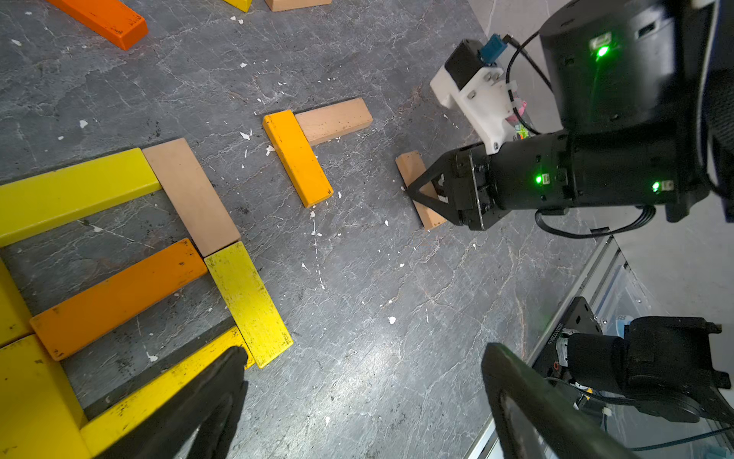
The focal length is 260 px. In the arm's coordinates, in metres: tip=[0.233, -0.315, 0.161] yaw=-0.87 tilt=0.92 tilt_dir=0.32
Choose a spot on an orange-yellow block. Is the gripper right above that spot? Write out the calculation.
Orange-yellow block: at (281, 126)
Where the gripper would land: (294, 342)
Error right in the picture ≈ -0.030 m
Error up in the picture ≈ 0.178 m
Picture right, in the arm's axes = (cos(yaw), sin(yaw)) = (cos(-0.87), sin(-0.87)) = (0.645, -0.764)
Picture up, in the arm's axes = (-sin(yaw), cos(yaw)) = (0.764, 0.645)
Move = error right × picture right + error up × picture up = -0.030 × (0.645, -0.764) + 0.178 × (0.764, 0.645) = (0.117, 0.138) m
New position = tip + move = (0.233, -0.315) + (0.117, 0.138) = (0.350, -0.177) m
Distance to move = √(0.117² + 0.138²) = 0.181 m
Lined up (within 0.02 m)? 0.181 ≥ 0.02, so no
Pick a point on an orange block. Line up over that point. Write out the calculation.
Orange block: at (75, 322)
Where the gripper would land: (294, 342)
Error right in the picture ≈ -0.131 m
Error up in the picture ≈ 0.014 m
Picture right, in the arm's axes = (cos(yaw), sin(yaw)) = (cos(-0.87), sin(-0.87)) = (0.645, -0.764)
Picture up, in the arm's axes = (-sin(yaw), cos(yaw)) = (0.764, 0.645)
Move = error right × picture right + error up × picture up = -0.131 × (0.645, -0.764) + 0.014 × (0.764, 0.645) = (-0.074, 0.109) m
New position = tip + move = (0.233, -0.315) + (-0.074, 0.109) = (0.159, -0.206) m
Distance to move = √((-0.074)² + 0.109²) = 0.132 m
Lined up before the move (within 0.02 m)? 0.132 ≥ 0.02, so no
